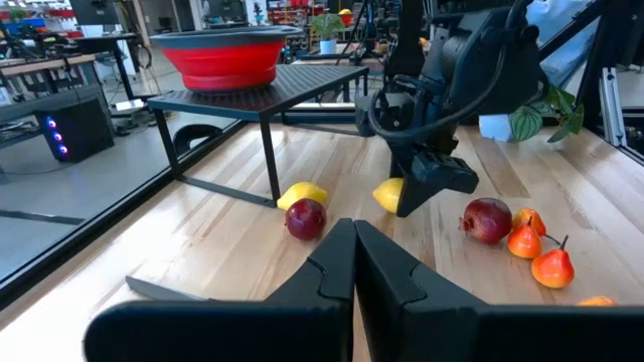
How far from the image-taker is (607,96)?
0.589 metres

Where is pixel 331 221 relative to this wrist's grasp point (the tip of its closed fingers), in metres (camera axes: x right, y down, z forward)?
(-0.001, 0.029, 0.307)

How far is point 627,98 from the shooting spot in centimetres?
61.8

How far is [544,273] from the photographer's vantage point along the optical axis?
297 mm

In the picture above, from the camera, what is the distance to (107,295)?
0.323 m

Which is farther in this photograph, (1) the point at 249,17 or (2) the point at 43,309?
(1) the point at 249,17

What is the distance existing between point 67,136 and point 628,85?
12.894ft

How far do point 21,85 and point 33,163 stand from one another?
0.821m

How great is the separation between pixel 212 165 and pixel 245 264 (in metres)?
0.304

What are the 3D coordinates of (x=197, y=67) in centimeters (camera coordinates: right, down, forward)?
(-17.2, -15.8, 44.2)

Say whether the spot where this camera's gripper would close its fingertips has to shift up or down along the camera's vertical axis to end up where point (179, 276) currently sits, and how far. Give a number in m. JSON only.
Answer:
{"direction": "down", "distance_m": 0.078}

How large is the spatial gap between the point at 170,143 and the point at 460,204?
451 millimetres

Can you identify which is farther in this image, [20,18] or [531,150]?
[20,18]

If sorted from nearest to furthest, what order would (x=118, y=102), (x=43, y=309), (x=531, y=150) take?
(x=43, y=309) → (x=531, y=150) → (x=118, y=102)

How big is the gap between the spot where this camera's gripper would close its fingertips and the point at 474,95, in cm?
20.5

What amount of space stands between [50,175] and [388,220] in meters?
3.658

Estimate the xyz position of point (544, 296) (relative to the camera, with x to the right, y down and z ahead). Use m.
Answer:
(0.196, 0.100, 0.287)

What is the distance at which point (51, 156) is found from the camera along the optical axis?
3413 millimetres

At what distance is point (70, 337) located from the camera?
0.281 m

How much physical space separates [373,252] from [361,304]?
0.020 meters

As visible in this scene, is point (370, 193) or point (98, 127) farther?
point (98, 127)

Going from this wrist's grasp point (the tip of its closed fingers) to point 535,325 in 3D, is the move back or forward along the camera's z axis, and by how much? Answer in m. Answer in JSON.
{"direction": "back", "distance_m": 0.075}

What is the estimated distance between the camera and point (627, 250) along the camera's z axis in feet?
1.093

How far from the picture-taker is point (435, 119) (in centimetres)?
32.6

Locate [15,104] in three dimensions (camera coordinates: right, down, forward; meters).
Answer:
(-3.008, -0.779, 3.145)

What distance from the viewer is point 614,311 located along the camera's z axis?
0.035 meters

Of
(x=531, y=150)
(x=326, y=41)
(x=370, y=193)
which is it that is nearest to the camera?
(x=370, y=193)
